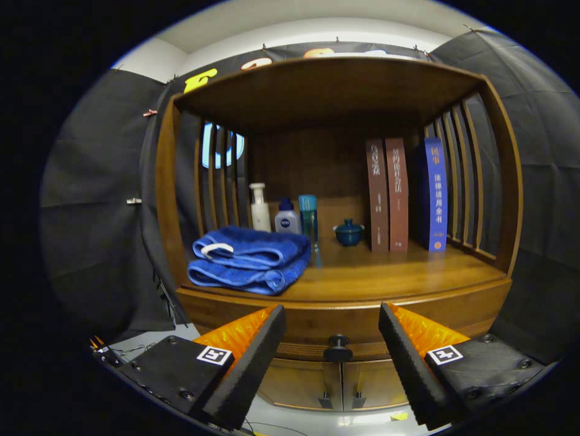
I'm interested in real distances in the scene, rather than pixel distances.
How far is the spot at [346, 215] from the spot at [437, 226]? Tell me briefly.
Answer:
Estimated: 10.9 inches.
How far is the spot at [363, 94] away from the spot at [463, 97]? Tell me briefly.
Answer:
Roughly 9.6 inches.
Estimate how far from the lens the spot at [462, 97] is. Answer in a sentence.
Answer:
It's about 9.5 inches away.
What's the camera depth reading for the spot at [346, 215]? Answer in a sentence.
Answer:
That's 23.3 inches.
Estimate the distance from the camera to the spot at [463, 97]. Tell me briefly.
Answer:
9.6 inches, roughly.
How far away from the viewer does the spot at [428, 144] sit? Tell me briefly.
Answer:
13.4 inches.
